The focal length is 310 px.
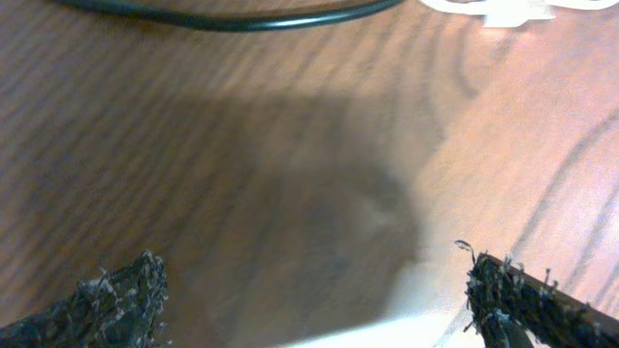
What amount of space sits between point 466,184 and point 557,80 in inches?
2.60

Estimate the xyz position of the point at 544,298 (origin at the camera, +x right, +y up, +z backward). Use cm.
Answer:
(5.2, -2.8, -6.8)

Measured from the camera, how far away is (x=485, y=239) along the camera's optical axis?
12.3 centimetres

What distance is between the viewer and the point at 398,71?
122mm

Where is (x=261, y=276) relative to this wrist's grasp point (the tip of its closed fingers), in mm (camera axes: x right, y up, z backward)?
(-15, 0, -11)

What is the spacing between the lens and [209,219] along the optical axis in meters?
0.104

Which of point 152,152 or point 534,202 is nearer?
point 152,152

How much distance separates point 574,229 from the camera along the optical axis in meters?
0.131

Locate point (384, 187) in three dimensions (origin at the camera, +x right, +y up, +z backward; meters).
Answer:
(0.029, -0.005, -0.117)

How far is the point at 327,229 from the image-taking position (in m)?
0.111

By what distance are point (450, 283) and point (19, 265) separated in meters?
0.143

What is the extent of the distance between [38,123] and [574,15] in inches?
8.54

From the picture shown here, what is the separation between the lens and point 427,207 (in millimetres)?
119

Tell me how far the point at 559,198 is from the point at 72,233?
18.3 cm

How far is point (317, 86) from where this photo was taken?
11.5 cm

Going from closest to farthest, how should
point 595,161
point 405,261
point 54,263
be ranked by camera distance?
point 54,263 < point 405,261 < point 595,161

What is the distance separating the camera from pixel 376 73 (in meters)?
0.120

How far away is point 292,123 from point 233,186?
0.099ft

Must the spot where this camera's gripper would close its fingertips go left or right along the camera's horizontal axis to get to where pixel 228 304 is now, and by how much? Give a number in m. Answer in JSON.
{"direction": "left", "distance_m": 0.025}

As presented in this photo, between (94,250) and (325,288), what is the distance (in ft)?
0.248

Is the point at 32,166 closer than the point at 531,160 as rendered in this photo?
Yes

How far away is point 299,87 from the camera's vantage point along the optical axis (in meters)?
0.114

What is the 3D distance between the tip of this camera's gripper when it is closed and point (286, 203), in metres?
0.029

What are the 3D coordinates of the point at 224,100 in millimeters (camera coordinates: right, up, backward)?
(-28, 25, -108)

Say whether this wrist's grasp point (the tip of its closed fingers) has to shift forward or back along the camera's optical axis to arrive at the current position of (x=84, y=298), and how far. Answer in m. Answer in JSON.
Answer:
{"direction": "back", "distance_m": 0.022}

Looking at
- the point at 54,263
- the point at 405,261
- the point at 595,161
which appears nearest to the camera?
the point at 54,263
